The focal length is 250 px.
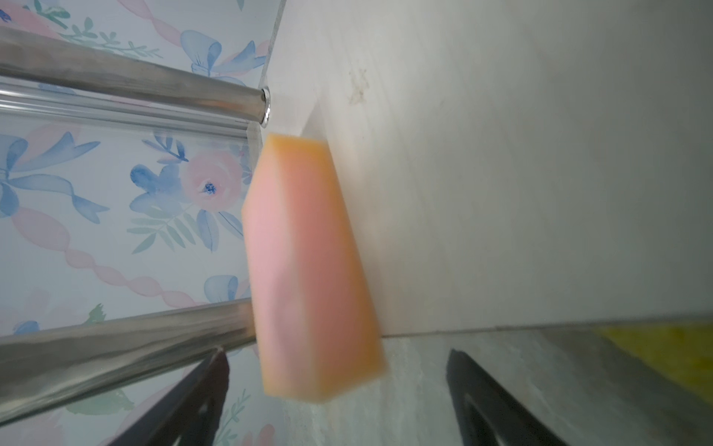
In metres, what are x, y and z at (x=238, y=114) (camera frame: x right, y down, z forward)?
(-0.084, -0.083, 0.204)

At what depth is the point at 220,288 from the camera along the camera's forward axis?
48.6cm

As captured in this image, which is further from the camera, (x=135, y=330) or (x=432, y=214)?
(x=135, y=330)

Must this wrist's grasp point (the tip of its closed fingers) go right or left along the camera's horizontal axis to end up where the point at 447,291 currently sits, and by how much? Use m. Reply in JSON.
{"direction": "right", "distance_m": 0.031}

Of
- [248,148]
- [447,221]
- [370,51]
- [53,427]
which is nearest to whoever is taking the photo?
[447,221]

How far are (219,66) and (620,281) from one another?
1.908 feet

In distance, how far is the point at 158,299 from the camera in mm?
434

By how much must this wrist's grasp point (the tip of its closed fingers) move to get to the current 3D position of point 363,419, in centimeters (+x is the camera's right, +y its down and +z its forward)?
(2.0, 11.2, 12.6)

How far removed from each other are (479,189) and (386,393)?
185 millimetres

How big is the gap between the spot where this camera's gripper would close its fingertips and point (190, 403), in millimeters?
50

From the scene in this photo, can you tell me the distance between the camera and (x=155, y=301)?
1.412 feet

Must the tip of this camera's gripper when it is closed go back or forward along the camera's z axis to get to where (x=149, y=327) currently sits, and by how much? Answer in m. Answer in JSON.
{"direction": "forward", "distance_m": 0.030}

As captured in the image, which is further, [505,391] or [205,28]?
[205,28]

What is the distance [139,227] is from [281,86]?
430mm

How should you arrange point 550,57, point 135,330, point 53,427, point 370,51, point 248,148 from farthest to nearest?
point 248,148 → point 53,427 → point 135,330 → point 370,51 → point 550,57

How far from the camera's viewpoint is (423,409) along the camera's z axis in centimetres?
16.4

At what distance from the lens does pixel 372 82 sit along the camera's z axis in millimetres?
102

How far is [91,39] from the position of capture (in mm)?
386

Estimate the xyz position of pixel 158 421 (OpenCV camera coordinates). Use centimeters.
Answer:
(-4.6, 4.7, 6.3)

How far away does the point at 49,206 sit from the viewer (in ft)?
1.329

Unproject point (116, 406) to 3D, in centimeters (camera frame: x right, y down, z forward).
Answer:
(-32.9, 25.1, 36.4)

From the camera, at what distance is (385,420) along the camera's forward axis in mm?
196

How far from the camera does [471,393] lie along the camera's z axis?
0.079m

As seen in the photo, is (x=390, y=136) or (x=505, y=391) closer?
(x=505, y=391)

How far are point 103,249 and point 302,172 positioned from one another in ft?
1.626

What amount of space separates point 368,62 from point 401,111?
3.1cm

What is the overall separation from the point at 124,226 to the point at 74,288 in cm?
11.1
